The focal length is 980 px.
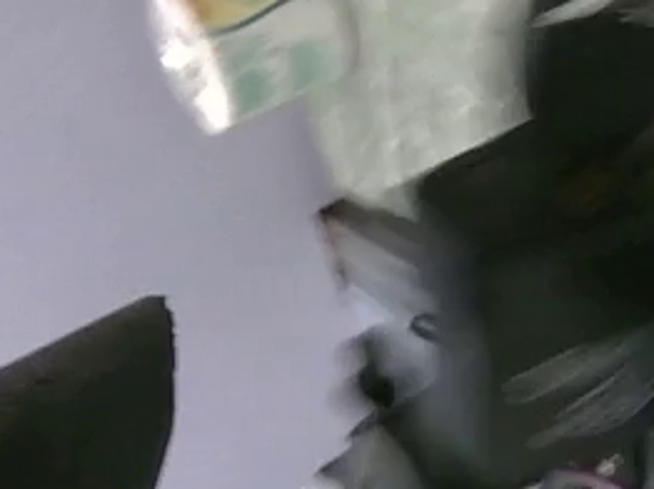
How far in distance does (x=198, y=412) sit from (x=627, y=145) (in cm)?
75.1

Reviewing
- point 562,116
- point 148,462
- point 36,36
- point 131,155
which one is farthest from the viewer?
point 131,155

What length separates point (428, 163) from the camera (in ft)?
2.057

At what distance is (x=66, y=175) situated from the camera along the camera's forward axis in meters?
0.750

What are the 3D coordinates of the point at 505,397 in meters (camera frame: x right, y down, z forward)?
(0.025, 0.022, 0.138)

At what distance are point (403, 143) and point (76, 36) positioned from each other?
25.2cm

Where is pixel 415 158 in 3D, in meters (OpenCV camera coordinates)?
(0.058, -0.056, 0.640)

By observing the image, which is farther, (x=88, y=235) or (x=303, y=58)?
(x=88, y=235)

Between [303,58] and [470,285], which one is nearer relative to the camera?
[470,285]

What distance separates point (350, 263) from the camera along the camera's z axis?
85.3 cm

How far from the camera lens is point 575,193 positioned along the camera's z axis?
12.3 cm

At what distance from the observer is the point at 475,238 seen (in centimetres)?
12.1

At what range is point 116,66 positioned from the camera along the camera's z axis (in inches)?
29.28

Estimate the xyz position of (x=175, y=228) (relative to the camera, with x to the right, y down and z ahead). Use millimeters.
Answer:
(-115, -14, 796)

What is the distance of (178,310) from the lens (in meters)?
0.816

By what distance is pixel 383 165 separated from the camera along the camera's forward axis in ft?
2.288

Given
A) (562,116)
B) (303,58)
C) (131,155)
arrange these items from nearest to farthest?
(562,116)
(303,58)
(131,155)

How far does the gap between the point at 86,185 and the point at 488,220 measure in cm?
66.6

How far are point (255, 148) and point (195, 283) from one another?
0.386 feet

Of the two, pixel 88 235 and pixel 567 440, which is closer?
pixel 567 440

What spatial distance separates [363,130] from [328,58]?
0.078m

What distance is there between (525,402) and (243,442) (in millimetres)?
754

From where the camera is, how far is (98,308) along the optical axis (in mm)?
787
